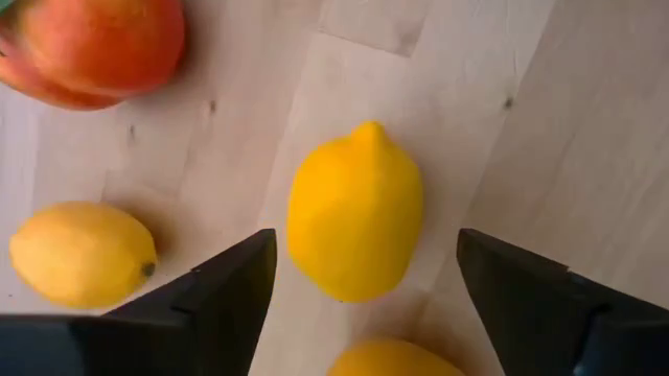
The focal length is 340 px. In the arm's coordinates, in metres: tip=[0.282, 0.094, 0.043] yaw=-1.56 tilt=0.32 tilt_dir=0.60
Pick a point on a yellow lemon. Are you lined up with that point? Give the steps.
Yellow lemon: at (355, 209)
Where the gripper would land: (371, 243)
Offset right in the picture ~ -0.005 m
Offset up in the picture ~ 0.013 m
Picture right, in the arm's axes = (cos(yaw), sin(yaw)) = (cos(-1.56), sin(-1.56)) = (0.011, -1.000)
Picture up, in the arm's axes = (-sin(yaw), cos(yaw)) = (1.000, 0.011)
Move = offset right * picture right + offset up * picture up = -0.005 * (0.011, -1.000) + 0.013 * (1.000, 0.011) = (0.013, 0.005) m
Target = tip + move = (0.282, 0.094) + (0.013, 0.005) = (0.295, 0.099) m
Distance to move = sqrt(0.013**2 + 0.005**2) = 0.014 m
Lined up (within 0.02 m)? 0.014 < 0.02, so yes
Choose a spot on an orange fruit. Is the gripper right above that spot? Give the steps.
Orange fruit: at (94, 47)
Where the gripper would land: (371, 243)
Offset right in the picture ~ -0.100 m
Offset up in the picture ~ 0.071 m
Picture right, in the arm's axes = (cos(yaw), sin(yaw)) = (cos(-1.56), sin(-1.56)) = (0.011, -1.000)
Picture up, in the arm's axes = (-sin(yaw), cos(yaw)) = (1.000, 0.011)
Move = offset right * picture right + offset up * picture up = -0.100 * (0.011, -1.000) + 0.071 * (1.000, 0.011) = (0.070, 0.101) m
Target = tip + move = (0.282, 0.094) + (0.070, 0.101) = (0.352, 0.195) m
Distance to move = sqrt(0.070**2 + 0.101**2) = 0.123 m
Lined up (within 0.02 m)? 0.123 >= 0.02, so no
